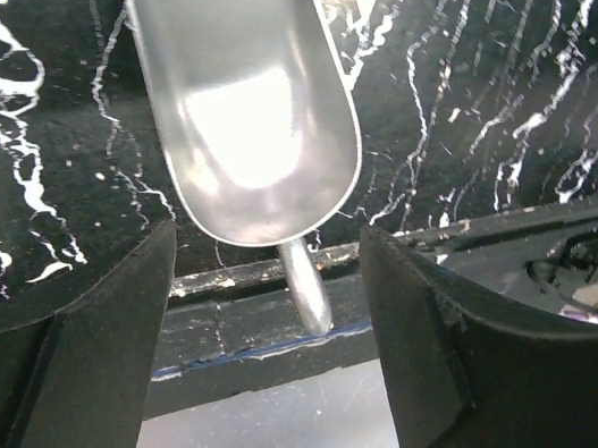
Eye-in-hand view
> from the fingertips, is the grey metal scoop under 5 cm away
No
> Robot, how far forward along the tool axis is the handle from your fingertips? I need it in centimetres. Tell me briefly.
It's 2.9 cm.
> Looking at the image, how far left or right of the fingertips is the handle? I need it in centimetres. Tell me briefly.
Close to 1.9 cm right.
